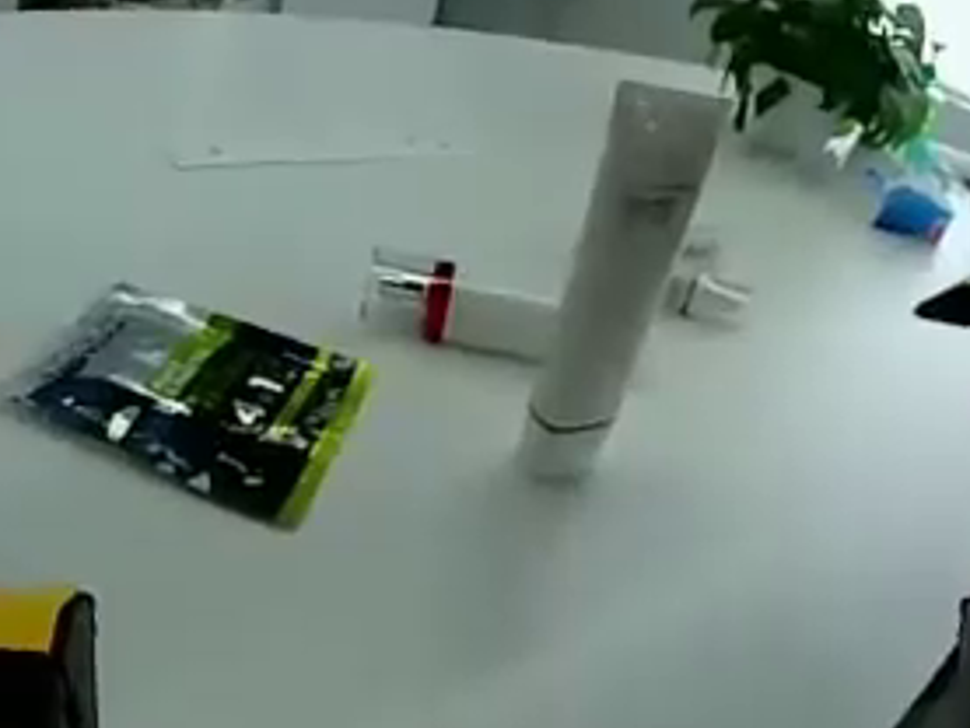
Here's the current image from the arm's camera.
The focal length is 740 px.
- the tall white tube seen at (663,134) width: 3.9 cm
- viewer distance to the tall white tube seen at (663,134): 27.2 cm
